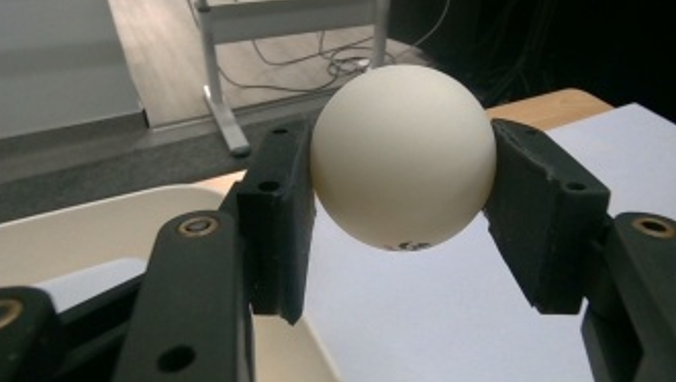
the white ball at pixel (403,154)–the spot at (45,162) distance	1.846 m.
the white ball at pixel (403,154) depth from viewpoint	0.095 m.
farther of the spot at (613,88) and the spot at (417,325)	The spot at (613,88).
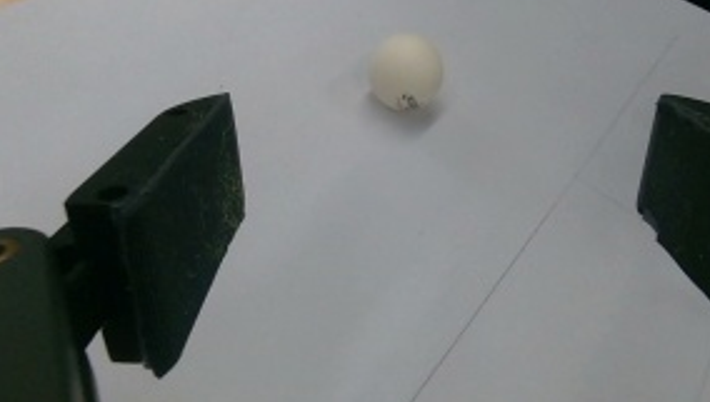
the white ball at pixel (406,71)–the spot at (406,121) distance	0.033 m.
the spot at (513,320) depth from viewpoint	0.226 m.
farther of the white ball at pixel (406,71) and the spot at (218,138)	The white ball at pixel (406,71).
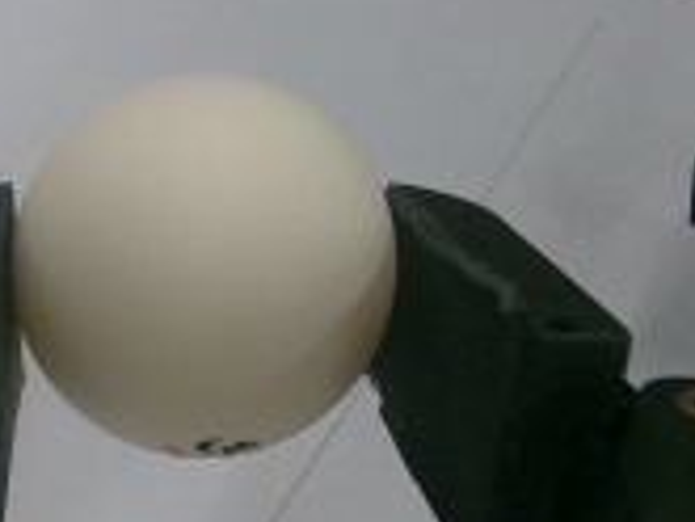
the spot at (40,490)–the spot at (271,69) distance	0.179 m.
the spot at (579,208) depth from viewpoint	0.318 m.
farther of the spot at (486,136) and the spot at (621,73)	The spot at (621,73).
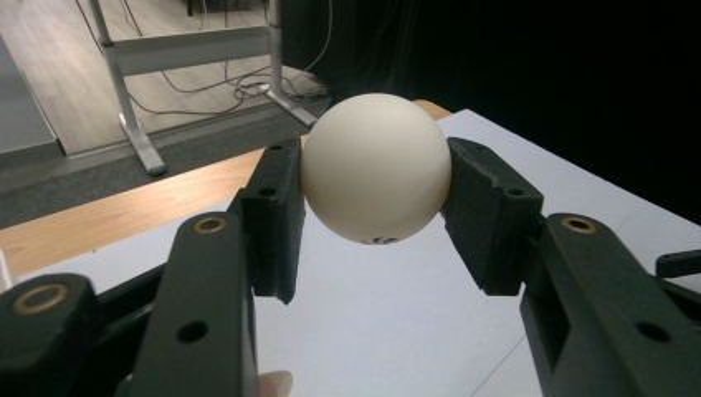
the ball at pixel (376,171)–the spot at (5,189) distance	1.809 m.
the ball at pixel (376,171) depth from viewpoint	0.097 m.
farther of the spot at (629,301) and the spot at (539,93)	The spot at (539,93).
